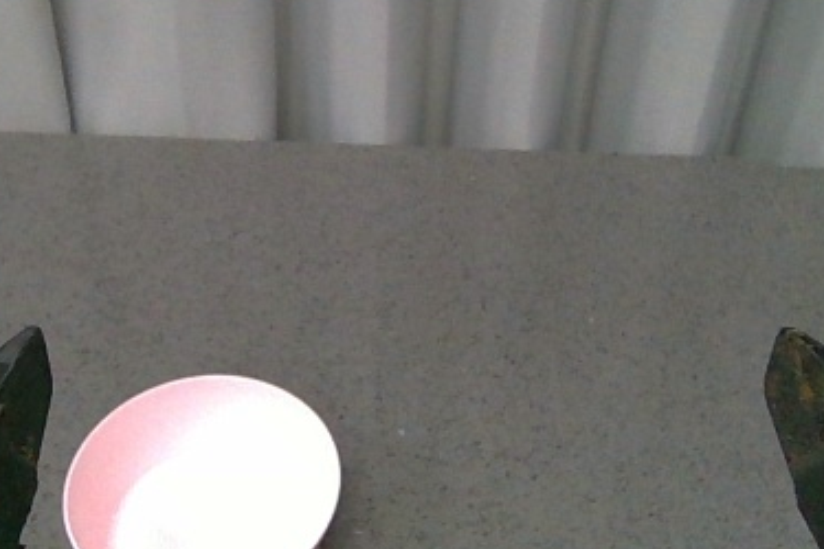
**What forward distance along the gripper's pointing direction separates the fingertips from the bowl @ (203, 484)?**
Looks like 8.7 inches.

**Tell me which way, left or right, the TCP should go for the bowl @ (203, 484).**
The bowl @ (203, 484)? left.

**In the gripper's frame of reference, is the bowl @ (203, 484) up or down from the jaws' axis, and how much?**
Go 11.6 inches down.

